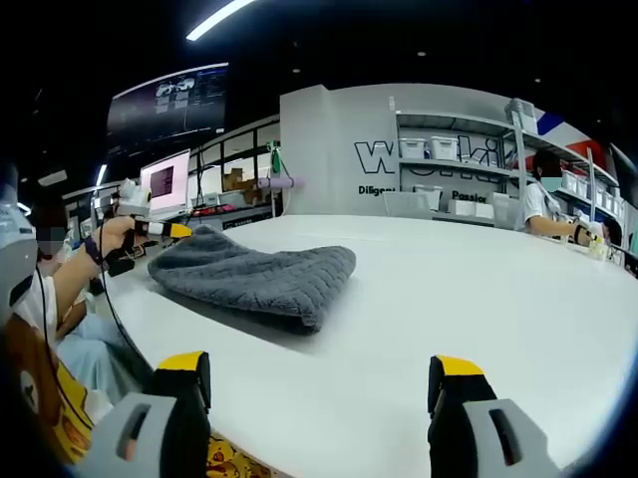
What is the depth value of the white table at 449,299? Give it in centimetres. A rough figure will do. Approx. 24 centimetres.
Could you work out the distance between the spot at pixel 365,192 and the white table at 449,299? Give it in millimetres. Approx. 2429 millimetres.
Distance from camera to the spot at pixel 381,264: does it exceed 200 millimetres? Yep.
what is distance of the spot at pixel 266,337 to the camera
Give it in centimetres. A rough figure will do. Approx. 19 centimetres.
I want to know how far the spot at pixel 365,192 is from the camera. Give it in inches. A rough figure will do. Approx. 98 inches.
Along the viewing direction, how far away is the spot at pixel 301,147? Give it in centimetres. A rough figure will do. Approx. 262 centimetres.
